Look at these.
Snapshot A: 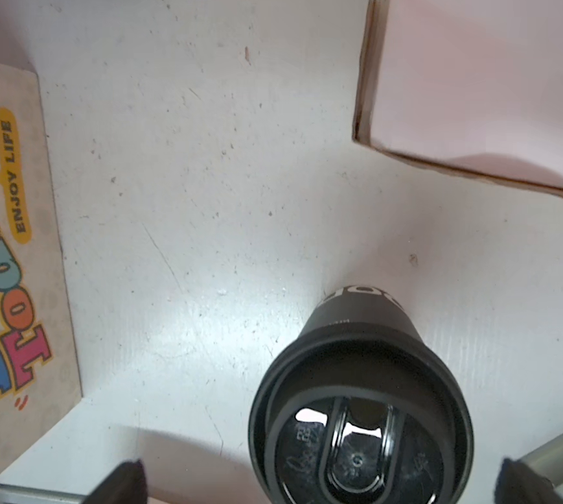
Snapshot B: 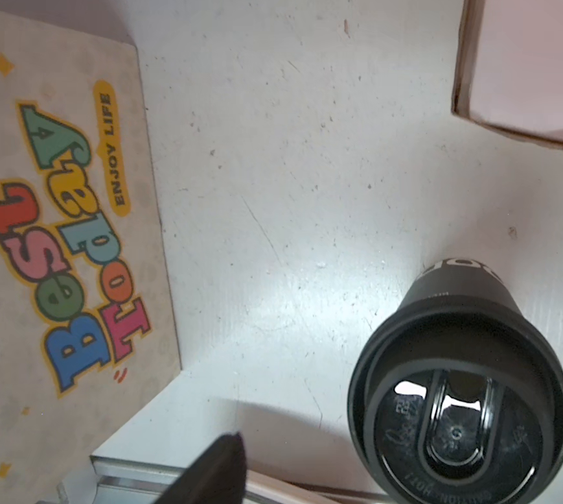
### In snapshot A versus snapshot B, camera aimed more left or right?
right

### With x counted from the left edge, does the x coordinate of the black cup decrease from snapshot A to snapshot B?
no

